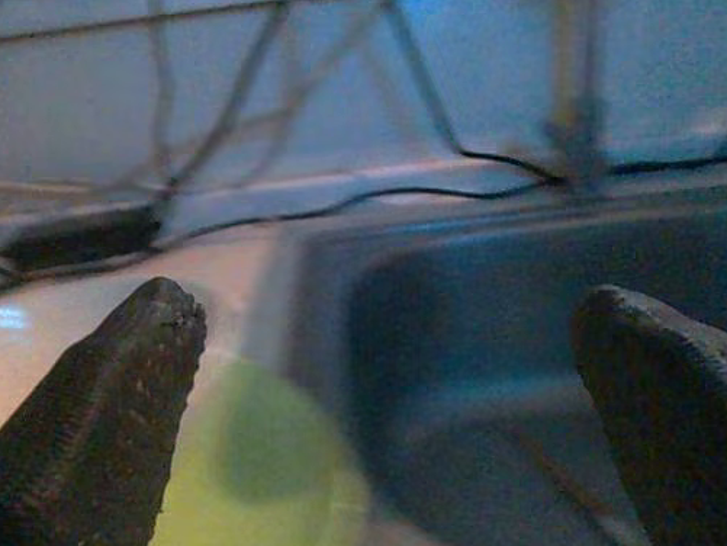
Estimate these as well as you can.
Operator: I need to know if the green plate is closer than 4 in to the camera.
Robot: No.
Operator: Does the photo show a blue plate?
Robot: No.
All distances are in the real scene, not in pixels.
Operator: How far is the spot at (x=176, y=7) from the spot at (x=498, y=434)? Reply in plain English.
Robot: Estimated: 18.3 in.
Operator: How far apart are the spot at (x=483, y=427) and the spot at (x=640, y=183) in real space, point to point? Reply in plain English.
Robot: It comes to 10.9 in.
